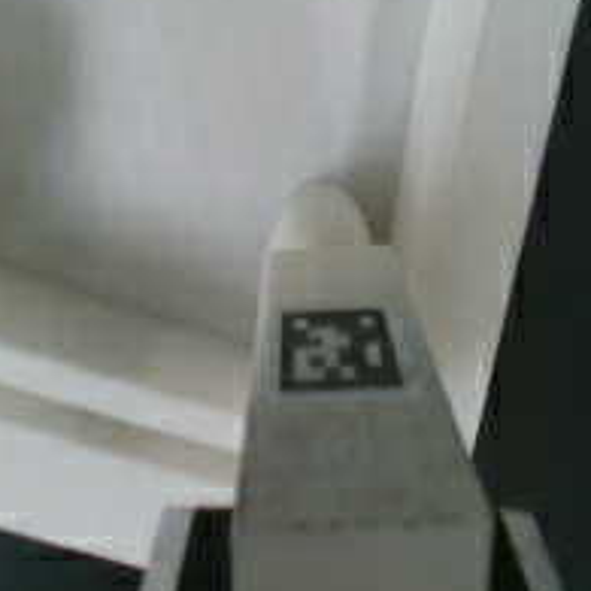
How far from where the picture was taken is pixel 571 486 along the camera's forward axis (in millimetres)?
171

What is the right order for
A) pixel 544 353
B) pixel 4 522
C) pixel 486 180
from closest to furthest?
pixel 486 180 → pixel 4 522 → pixel 544 353

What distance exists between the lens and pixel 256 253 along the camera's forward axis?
145 mm

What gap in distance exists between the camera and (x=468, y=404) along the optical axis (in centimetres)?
13.0

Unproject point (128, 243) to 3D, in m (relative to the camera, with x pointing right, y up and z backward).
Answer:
(-0.049, 0.009, -0.143)

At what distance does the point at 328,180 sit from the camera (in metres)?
0.14

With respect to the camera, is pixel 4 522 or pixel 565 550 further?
pixel 565 550

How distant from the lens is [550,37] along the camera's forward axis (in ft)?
0.36

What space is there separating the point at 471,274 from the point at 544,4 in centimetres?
3.9

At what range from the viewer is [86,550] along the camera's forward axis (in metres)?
0.14

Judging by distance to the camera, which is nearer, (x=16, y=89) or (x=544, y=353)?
(x=16, y=89)

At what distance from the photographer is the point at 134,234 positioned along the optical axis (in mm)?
143

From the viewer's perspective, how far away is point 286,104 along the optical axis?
0.445 ft

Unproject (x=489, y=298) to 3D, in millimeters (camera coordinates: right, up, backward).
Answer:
(51, 0, -123)

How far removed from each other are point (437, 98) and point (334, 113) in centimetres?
3.0

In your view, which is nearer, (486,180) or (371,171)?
(486,180)

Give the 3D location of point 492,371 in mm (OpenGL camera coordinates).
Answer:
(66, -14, -159)

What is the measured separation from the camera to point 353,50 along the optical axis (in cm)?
13.3

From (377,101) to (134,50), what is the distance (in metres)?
0.07

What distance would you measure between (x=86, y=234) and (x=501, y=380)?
0.441 ft

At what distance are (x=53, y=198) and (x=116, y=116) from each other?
24 mm

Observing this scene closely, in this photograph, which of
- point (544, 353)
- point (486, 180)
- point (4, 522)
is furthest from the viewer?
point (544, 353)

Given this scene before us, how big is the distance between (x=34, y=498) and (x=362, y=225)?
10.0cm
